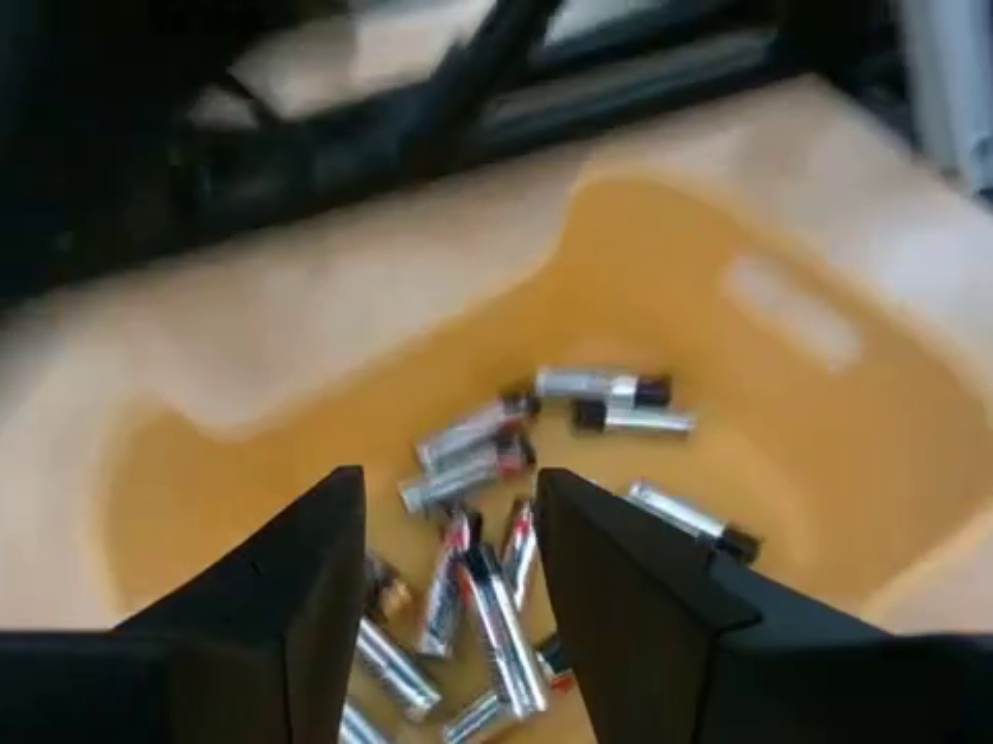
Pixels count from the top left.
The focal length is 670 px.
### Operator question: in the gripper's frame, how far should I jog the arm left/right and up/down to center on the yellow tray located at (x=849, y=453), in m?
right: 0.139 m; down: 0.044 m

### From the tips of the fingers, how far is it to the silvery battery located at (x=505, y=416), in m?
0.142 m

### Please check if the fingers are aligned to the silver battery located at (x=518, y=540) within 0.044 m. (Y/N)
N

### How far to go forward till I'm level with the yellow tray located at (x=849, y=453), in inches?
4.1 in

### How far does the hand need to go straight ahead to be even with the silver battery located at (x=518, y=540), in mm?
93 mm

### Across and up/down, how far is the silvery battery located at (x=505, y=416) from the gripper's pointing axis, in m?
right: 0.028 m; down: 0.043 m

